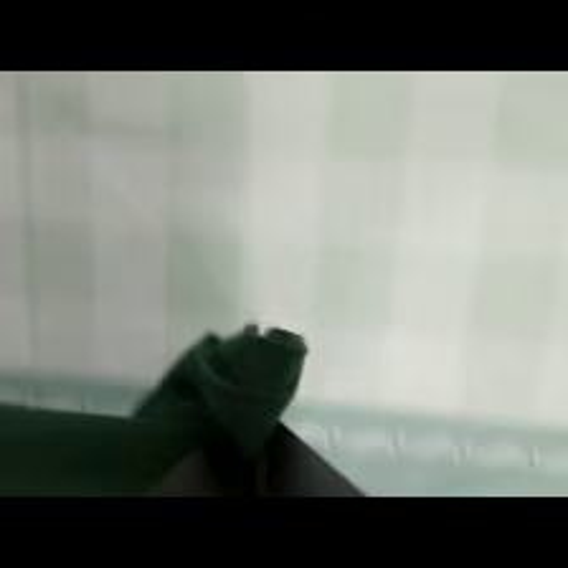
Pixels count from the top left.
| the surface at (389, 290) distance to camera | 12.3 inches |
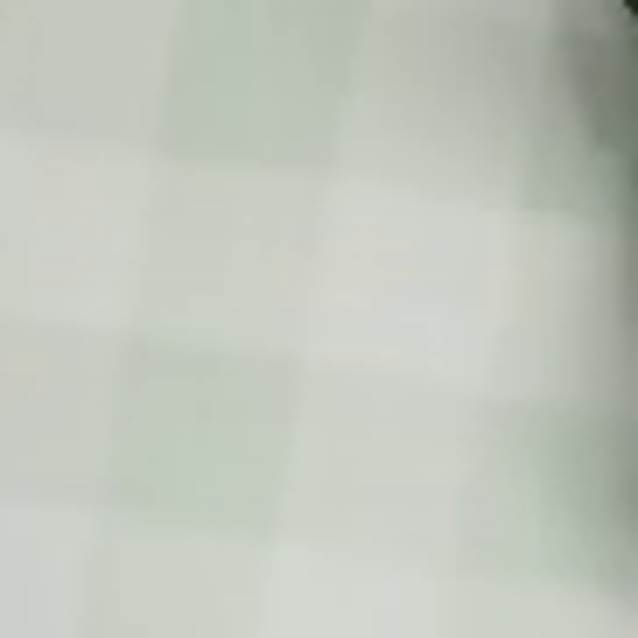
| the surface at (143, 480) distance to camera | 14.0 inches |
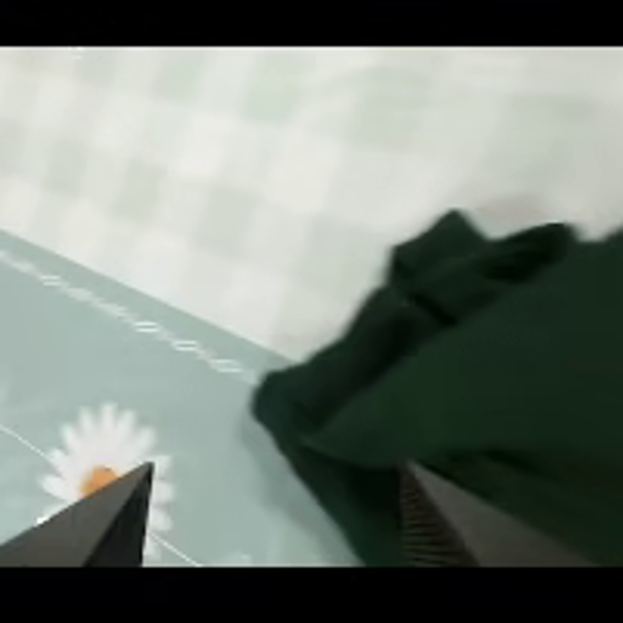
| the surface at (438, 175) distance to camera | 14.0 inches |
